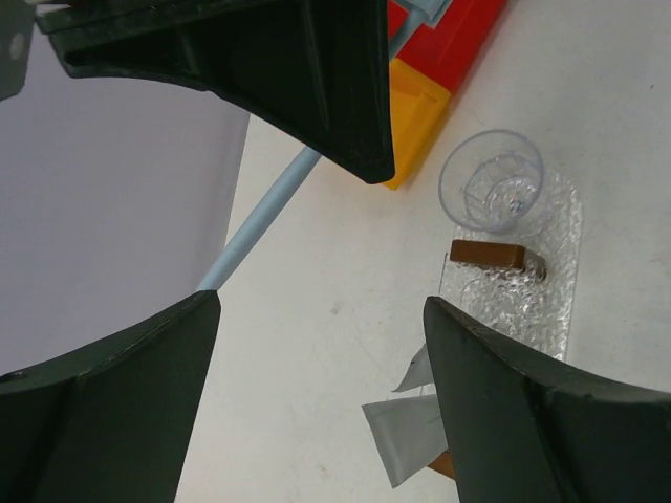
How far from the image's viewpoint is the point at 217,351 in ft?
2.161

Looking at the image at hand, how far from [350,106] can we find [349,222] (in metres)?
0.376

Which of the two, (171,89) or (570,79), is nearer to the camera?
(570,79)

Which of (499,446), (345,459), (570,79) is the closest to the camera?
(499,446)

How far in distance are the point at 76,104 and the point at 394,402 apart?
21.48 inches

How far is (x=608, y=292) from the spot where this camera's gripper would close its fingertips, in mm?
304

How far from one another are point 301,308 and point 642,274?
0.376 m

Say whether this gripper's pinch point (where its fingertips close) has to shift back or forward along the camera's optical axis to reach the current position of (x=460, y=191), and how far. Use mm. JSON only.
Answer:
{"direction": "forward", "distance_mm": 225}

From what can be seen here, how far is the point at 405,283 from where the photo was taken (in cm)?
46.5

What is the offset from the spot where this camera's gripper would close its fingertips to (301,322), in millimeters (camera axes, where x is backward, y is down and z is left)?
(-406, 72, 38)

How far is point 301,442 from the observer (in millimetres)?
525

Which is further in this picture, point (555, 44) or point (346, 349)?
point (346, 349)

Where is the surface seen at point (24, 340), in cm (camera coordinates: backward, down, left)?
(-52.1, 10.8, 39.5)

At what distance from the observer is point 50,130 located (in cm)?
51.5

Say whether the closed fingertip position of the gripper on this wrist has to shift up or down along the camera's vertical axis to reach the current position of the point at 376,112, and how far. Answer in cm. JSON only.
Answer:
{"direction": "up", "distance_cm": 7.1}

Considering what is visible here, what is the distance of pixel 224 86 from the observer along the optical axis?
0.136 m

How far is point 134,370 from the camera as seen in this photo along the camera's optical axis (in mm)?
89

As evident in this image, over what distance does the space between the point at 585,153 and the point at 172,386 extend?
0.394m

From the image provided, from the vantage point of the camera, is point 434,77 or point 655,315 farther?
point 434,77

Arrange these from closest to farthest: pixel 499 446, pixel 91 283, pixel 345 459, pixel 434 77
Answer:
pixel 499 446 < pixel 434 77 < pixel 345 459 < pixel 91 283

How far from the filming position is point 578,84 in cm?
37.9

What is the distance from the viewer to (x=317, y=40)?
0.445ft

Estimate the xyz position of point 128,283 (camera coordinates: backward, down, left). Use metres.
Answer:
(-0.619, 0.042, 0.309)

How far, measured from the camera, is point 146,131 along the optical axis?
0.610 m

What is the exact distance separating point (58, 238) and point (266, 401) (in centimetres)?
35.4

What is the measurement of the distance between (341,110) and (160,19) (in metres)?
0.065

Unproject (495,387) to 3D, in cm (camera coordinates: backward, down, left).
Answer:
(-8.2, 2.6, -3.2)
